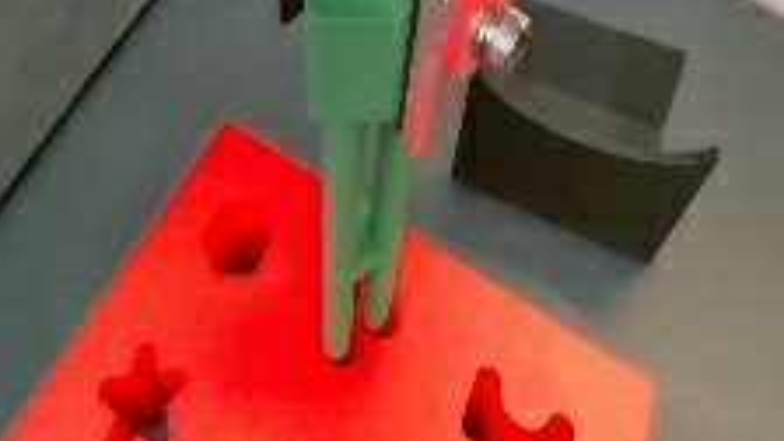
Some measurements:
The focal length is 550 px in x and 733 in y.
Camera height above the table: 0.276m
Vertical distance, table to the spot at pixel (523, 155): 0.035m
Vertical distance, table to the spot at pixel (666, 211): 0.036m
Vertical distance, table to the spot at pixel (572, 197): 0.022m
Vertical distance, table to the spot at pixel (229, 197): 0.050m
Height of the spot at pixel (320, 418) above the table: 0.050m
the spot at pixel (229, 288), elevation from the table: 0.049m
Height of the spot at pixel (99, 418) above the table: 0.050m
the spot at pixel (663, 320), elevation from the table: 0.000m
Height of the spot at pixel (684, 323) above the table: 0.000m
